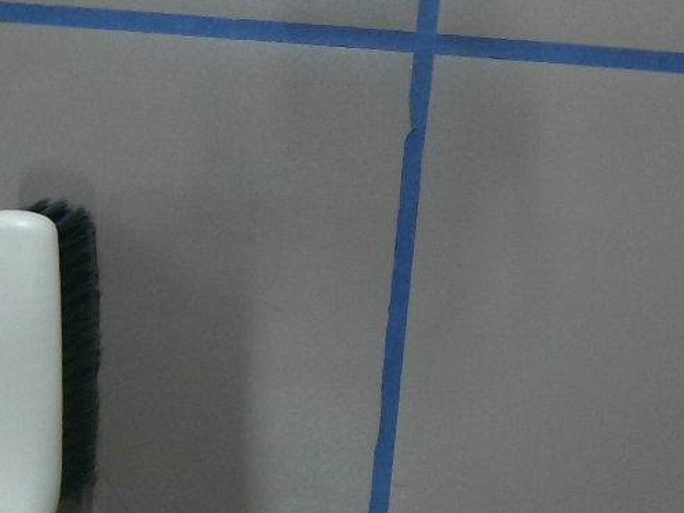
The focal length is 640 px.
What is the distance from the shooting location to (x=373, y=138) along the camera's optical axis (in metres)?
0.323

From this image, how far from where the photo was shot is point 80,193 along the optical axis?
1.053 feet

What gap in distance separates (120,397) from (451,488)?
0.179m

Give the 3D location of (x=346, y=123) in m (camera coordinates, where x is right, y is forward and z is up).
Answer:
(0.002, 0.323, 0.067)

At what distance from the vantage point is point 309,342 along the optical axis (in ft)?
1.073

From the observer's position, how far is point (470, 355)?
0.329 m

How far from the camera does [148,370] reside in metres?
0.326

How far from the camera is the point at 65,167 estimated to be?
1.050 feet

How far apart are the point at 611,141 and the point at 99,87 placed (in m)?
0.258

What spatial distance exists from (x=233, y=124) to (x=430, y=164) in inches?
3.99

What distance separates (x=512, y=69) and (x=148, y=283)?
21.3 cm

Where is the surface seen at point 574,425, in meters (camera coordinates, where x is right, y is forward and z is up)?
(0.119, 0.332, -0.087)

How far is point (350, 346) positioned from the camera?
0.328 meters

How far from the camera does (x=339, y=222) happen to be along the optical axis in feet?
1.065

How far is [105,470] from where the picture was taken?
327 millimetres

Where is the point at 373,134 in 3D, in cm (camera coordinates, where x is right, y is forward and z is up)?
(1.5, 32.3, 6.1)

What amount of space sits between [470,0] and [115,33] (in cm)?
17.8

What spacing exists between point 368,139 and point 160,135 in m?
0.105
